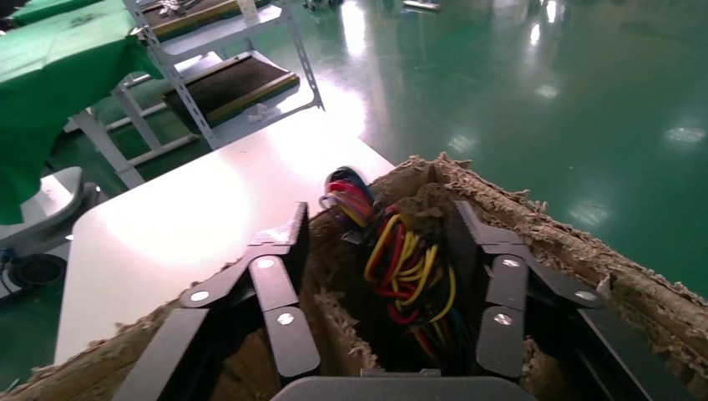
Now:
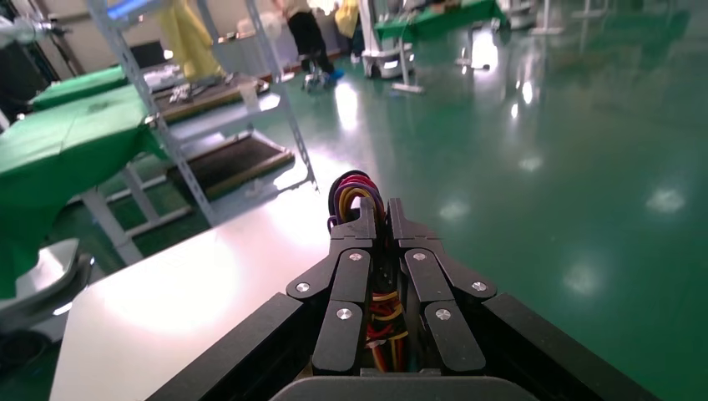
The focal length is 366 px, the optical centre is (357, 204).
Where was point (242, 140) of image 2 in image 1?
[242, 61]
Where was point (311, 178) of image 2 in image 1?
[317, 102]
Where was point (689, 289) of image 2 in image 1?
[707, 220]
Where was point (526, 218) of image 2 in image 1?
[542, 147]
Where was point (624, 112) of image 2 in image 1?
[661, 31]
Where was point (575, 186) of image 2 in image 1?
[597, 114]
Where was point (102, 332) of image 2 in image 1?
[107, 255]
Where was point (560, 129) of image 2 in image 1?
[586, 51]
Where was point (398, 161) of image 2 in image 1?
[408, 86]
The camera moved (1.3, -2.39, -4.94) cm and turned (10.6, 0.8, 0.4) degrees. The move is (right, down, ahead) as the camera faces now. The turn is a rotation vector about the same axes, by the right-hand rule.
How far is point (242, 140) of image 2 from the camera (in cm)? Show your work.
In image 1: (242, 61)
Lens distortion: small
Corrected for the turn = (242, 61) rotated by (-10.6, -0.8, -0.4) degrees = (242, 135)
Parallax in y = 135 − 140 = -5 px, too small to triangulate
Depth ≈ 214.8 cm
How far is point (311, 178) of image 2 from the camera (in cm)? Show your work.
In image 1: (317, 102)
Lens distortion: small
Corrected for the turn = (317, 102) rotated by (-10.6, -0.8, -0.4) degrees = (313, 172)
Parallax in y = 172 − 178 = -6 px, too small to triangulate
Depth ≈ 170.5 cm
